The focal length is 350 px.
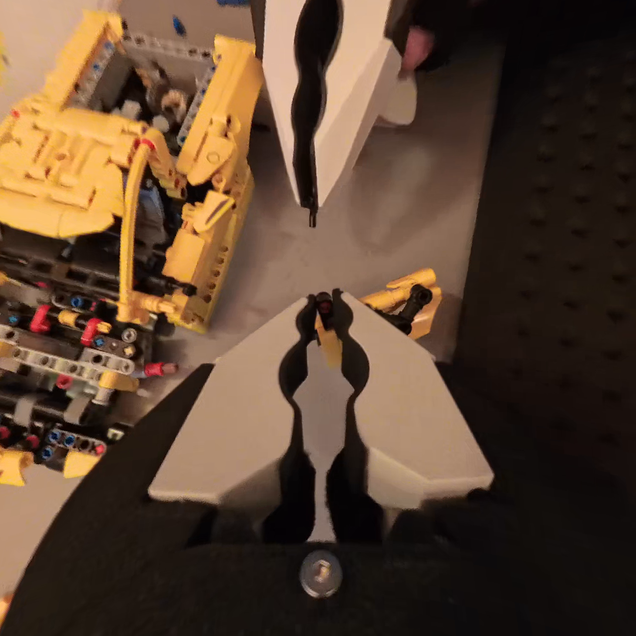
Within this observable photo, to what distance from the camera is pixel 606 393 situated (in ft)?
0.548

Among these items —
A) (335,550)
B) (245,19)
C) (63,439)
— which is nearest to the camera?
(335,550)

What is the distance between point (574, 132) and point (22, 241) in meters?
0.310

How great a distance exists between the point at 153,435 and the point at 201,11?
1.067 ft

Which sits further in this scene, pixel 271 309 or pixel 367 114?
pixel 271 309

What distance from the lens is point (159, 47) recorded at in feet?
0.684

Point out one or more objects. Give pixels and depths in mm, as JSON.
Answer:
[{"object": "black perforated strip", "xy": [568, 227], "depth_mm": 192}, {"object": "large yellow Lego car model", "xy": [93, 191], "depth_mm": 158}, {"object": "small yellow sub-assembly", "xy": [401, 298], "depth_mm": 154}, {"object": "pin", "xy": [311, 218], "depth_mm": 167}]

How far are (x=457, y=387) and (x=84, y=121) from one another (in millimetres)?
193

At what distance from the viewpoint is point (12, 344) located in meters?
0.184

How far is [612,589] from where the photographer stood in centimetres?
4.9

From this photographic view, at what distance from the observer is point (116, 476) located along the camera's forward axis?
2.63 inches

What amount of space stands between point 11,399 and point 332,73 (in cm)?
20.7

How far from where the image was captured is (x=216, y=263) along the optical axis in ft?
0.682

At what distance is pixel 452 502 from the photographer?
6.1cm

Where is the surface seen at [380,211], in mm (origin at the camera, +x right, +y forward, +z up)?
(40, 223, 67)

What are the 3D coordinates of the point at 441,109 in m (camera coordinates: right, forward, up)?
(0.085, 0.241, 0.141)

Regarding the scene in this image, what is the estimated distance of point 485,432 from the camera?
0.074m

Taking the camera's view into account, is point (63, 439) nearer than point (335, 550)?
No
